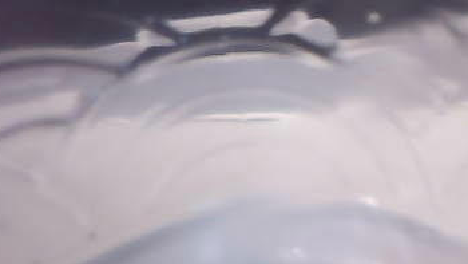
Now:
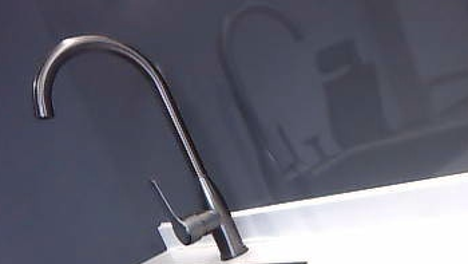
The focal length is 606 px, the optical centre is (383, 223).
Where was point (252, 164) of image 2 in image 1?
out of view
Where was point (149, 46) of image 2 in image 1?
out of view
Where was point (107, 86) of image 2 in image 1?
out of view
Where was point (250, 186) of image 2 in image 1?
out of view
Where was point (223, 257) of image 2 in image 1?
out of view
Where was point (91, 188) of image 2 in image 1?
out of view
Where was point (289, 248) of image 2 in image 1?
out of view
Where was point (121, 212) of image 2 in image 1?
out of view
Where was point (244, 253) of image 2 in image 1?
out of view
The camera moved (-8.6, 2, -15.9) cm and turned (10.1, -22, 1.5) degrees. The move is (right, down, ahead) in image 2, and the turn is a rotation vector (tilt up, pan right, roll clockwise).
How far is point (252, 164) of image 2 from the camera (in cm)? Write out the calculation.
Match in image 1: out of view, so can't triangulate
Depth by eye ≈ 99.3 cm
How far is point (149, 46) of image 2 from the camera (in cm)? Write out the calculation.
Match in image 1: out of view, so can't triangulate
Depth by eye ≈ 101.6 cm
